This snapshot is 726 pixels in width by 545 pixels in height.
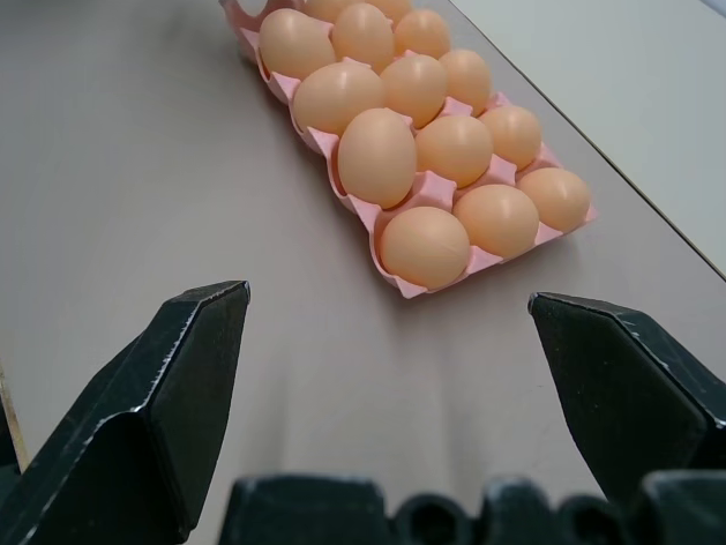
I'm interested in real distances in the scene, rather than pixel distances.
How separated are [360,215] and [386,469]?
4.41 inches

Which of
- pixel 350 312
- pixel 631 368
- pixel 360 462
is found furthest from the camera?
pixel 350 312

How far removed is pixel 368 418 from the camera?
193 mm

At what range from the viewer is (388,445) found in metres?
0.19

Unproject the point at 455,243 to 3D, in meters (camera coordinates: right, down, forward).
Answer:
(0.042, -0.013, 0.206)

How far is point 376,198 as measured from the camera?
217mm

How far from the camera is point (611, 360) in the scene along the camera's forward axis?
75mm

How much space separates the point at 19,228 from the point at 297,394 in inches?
5.71

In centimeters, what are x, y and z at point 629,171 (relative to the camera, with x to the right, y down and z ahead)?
(19.7, -7.5, 33.4)

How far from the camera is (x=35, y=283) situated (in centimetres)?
18.9

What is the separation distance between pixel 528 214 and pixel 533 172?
0.04 m

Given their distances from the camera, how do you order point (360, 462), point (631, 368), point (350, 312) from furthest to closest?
1. point (350, 312)
2. point (360, 462)
3. point (631, 368)

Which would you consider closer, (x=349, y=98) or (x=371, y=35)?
(x=349, y=98)

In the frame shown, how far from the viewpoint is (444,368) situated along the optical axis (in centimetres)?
21.5

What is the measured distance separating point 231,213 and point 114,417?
18.8 cm

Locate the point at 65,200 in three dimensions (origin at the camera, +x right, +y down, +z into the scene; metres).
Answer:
(-0.141, -0.034, 0.213)

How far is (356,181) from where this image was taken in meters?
0.21

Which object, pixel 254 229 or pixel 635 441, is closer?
pixel 635 441

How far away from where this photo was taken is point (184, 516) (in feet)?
0.21

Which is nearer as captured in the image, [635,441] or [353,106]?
[635,441]

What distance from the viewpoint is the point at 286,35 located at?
249 millimetres

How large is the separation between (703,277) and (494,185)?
169mm

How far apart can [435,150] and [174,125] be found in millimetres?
146
